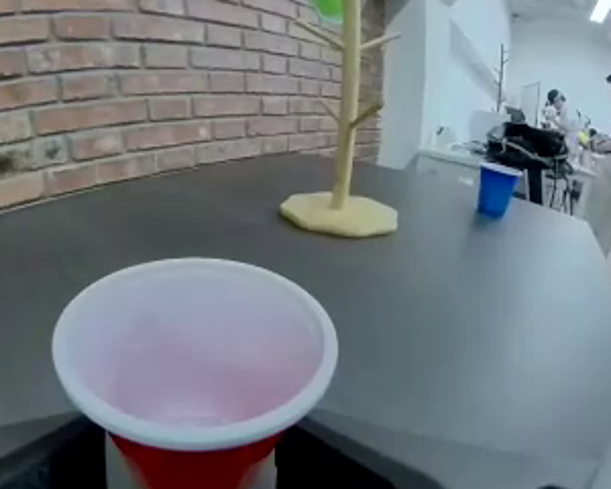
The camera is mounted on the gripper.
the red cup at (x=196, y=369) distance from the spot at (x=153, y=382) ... 1.6 cm
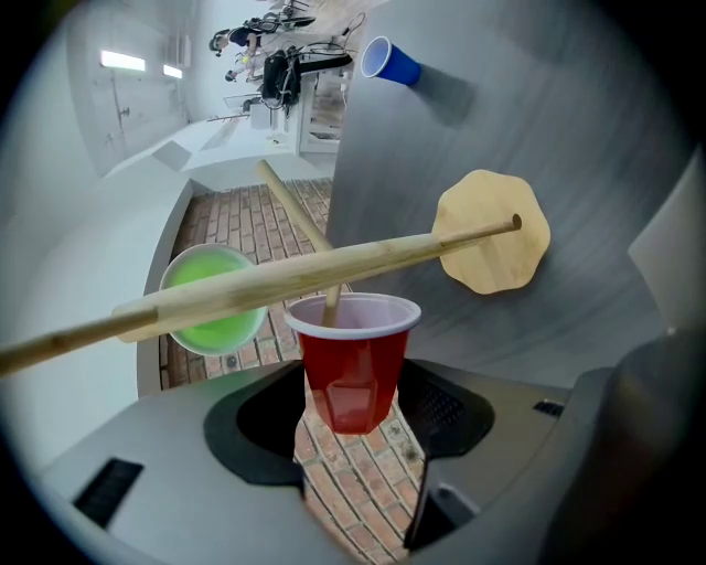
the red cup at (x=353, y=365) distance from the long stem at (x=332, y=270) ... 5.1 cm
